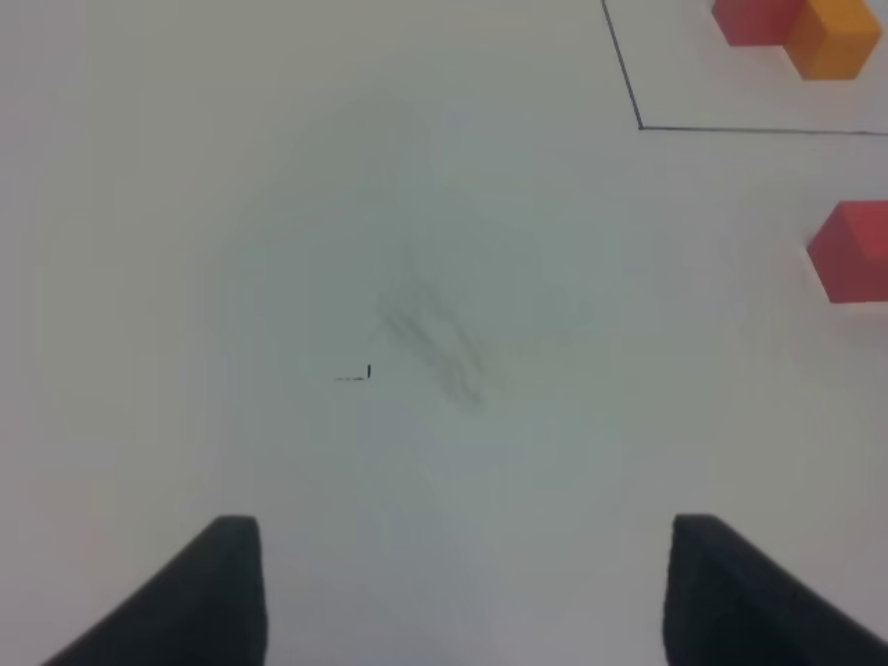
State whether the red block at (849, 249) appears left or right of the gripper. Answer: right
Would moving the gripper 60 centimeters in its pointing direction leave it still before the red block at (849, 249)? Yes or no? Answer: no
